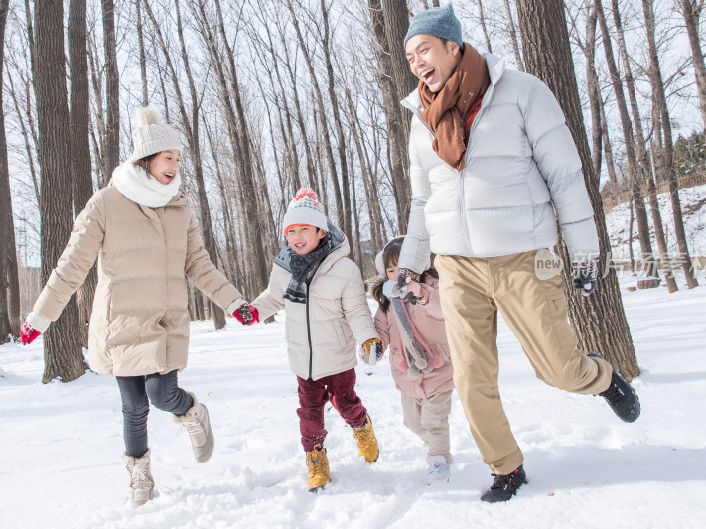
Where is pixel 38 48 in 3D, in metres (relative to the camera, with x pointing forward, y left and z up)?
(5.80, 3.71, 2.56)

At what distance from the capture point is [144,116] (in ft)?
9.30

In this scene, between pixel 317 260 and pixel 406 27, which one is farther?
pixel 406 27

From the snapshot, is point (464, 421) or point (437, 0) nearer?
point (464, 421)

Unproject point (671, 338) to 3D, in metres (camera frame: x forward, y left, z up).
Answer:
(4.65, -3.05, -0.71)

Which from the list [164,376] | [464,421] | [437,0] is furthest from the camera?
[437,0]

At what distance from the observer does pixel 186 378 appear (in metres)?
5.52

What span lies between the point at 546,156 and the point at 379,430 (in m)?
2.19

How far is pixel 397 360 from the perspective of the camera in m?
2.88

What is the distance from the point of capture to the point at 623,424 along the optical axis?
2.73 m

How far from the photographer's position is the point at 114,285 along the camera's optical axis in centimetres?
258

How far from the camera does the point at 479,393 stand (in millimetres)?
2147

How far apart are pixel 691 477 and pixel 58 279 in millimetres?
3058

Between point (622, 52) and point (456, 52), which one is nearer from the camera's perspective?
point (456, 52)

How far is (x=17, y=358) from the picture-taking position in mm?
9830

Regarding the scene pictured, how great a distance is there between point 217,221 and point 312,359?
1215 inches

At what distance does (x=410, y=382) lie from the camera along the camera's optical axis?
9.32 ft

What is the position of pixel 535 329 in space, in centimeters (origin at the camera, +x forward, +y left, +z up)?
(207, -78, -27)

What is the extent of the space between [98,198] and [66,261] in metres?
0.37

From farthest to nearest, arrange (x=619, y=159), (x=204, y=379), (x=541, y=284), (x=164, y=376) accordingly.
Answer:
(x=619, y=159) > (x=204, y=379) > (x=164, y=376) > (x=541, y=284)

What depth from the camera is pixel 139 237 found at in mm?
2654

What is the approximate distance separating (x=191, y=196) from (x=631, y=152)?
16.7m

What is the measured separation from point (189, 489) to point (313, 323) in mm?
1120
